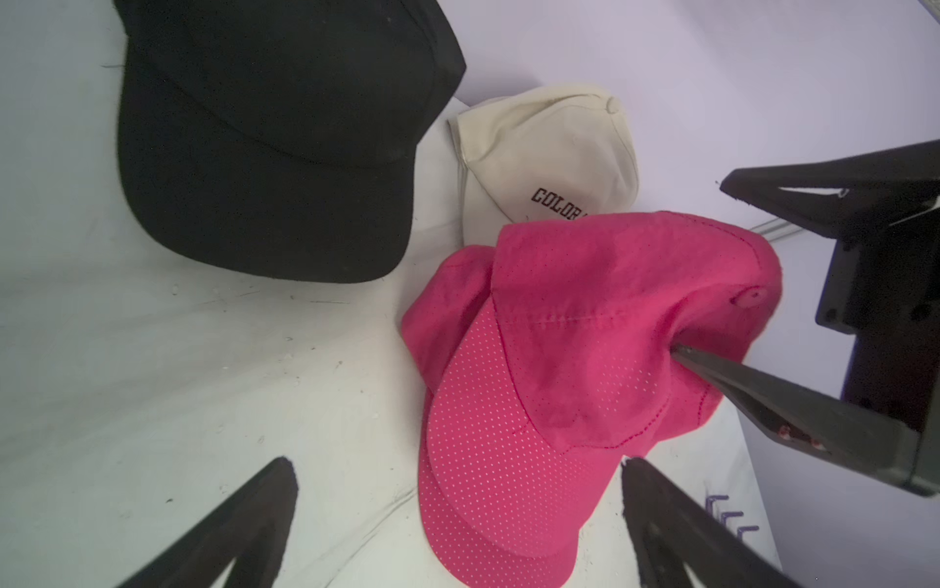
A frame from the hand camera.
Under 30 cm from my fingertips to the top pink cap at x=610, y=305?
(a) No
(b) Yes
b
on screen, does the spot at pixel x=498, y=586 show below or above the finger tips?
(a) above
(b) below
b
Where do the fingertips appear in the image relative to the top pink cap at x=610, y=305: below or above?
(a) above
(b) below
b
